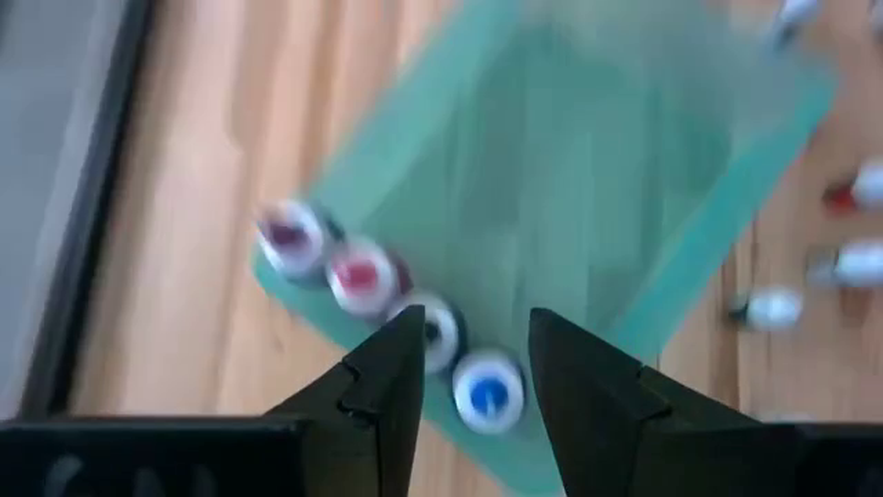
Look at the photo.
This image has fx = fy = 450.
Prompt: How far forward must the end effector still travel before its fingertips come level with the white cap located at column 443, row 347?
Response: About 6.3 centimetres.

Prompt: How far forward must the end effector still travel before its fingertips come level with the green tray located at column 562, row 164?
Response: About 19.7 centimetres.

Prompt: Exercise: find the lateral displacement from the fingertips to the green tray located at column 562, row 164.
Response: 6.6 centimetres to the right.

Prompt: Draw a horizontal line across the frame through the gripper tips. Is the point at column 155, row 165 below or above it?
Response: Above.

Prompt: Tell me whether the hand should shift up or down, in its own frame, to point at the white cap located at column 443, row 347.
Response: Down.

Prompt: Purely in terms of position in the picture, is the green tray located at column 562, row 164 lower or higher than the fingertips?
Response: Higher.

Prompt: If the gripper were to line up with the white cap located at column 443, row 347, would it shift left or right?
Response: Left.

